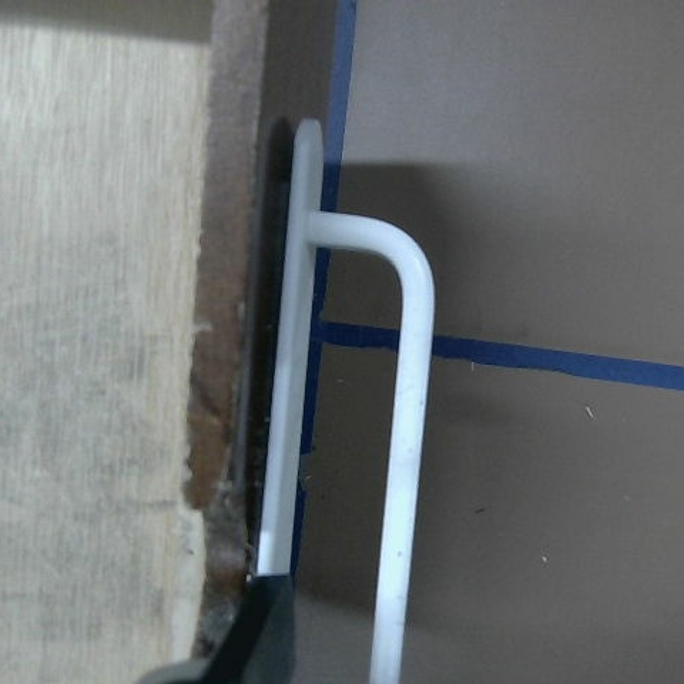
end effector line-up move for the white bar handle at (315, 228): Left 0.039 m / up 0.084 m
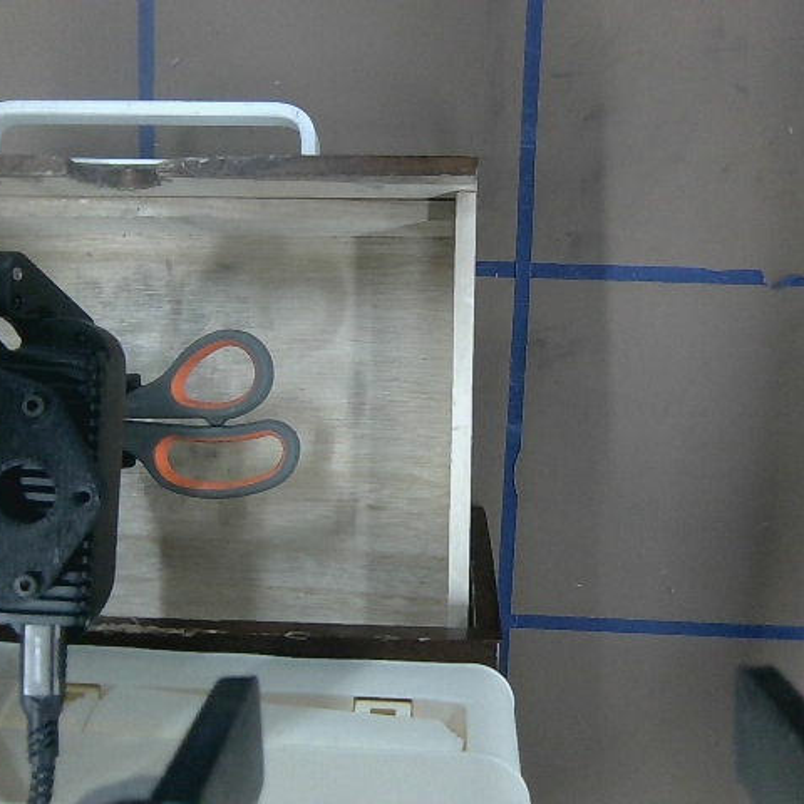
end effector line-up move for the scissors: Left 0.142 m / up 0.039 m
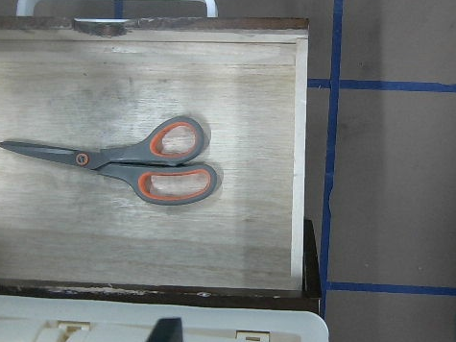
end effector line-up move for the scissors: Left 0.131 m / up 0.031 m
